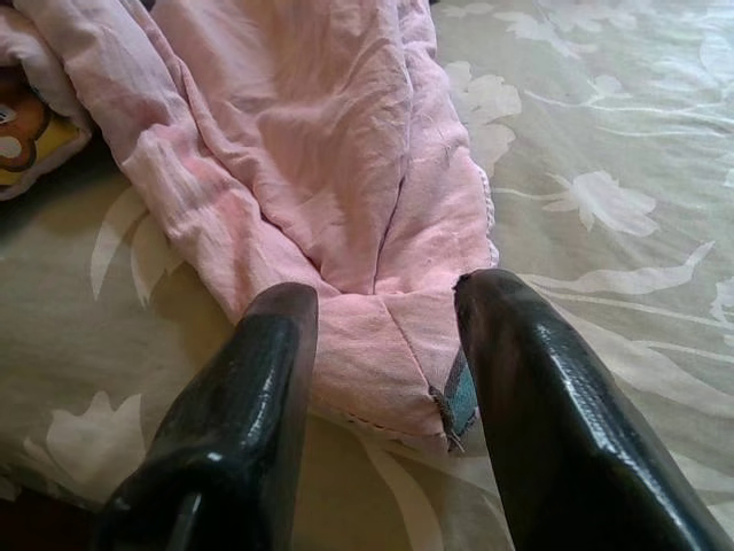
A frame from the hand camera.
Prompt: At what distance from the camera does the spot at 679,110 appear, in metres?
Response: 0.247 m

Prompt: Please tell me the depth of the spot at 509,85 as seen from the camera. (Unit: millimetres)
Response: 255 mm

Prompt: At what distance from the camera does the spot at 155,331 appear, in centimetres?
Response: 17.8 cm

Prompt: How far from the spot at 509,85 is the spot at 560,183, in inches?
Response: 2.9 in

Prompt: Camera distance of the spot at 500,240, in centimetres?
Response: 19.5 cm

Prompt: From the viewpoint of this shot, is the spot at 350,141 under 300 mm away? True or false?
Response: true

